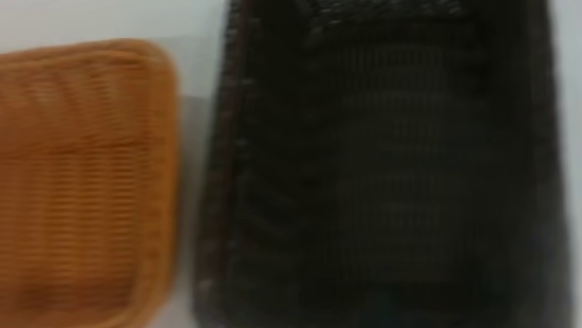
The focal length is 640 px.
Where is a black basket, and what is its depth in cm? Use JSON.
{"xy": [397, 167], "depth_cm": 44.3}
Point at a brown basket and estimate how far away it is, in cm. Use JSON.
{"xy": [71, 199], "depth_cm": 49.7}
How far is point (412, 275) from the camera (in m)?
0.41
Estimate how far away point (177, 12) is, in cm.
55.9
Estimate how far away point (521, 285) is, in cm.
34.6
